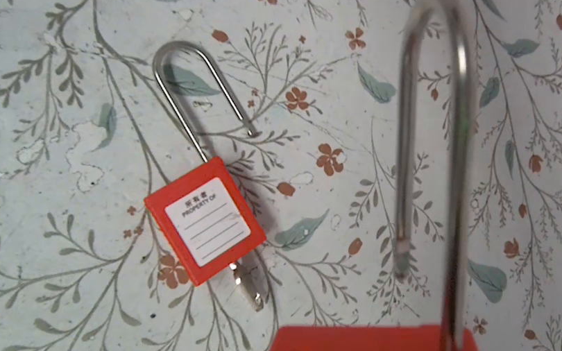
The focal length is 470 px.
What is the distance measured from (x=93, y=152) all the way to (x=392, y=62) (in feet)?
0.540

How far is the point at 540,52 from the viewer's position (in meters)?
0.287

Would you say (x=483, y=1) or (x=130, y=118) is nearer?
(x=130, y=118)

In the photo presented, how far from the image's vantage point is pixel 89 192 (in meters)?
0.244

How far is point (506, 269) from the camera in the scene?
0.899 feet

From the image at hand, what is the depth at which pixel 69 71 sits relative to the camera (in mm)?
246

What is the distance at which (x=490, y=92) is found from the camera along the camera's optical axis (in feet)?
0.917

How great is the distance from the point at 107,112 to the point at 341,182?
0.399 ft

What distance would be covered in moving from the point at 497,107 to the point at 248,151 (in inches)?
6.30

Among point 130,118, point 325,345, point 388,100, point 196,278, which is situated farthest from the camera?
point 388,100

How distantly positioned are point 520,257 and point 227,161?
18.9 cm

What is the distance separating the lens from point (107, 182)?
0.246 m

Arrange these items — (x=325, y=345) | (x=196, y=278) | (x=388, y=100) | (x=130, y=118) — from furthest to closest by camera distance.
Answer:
(x=388, y=100), (x=130, y=118), (x=196, y=278), (x=325, y=345)

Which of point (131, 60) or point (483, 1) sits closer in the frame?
point (131, 60)

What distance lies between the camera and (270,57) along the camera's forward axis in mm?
261

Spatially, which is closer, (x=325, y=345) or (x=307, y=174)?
(x=325, y=345)

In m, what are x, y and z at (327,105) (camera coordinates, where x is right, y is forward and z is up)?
(0.029, 0.263, 0.038)

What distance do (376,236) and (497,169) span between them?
9.2 centimetres

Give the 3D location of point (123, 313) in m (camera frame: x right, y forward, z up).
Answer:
(-0.071, 0.243, -0.061)

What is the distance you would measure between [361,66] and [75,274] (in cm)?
17.5

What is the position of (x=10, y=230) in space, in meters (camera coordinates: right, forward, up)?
(-0.117, 0.239, -0.023)

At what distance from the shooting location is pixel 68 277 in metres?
0.241

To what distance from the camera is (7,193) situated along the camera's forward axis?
239mm
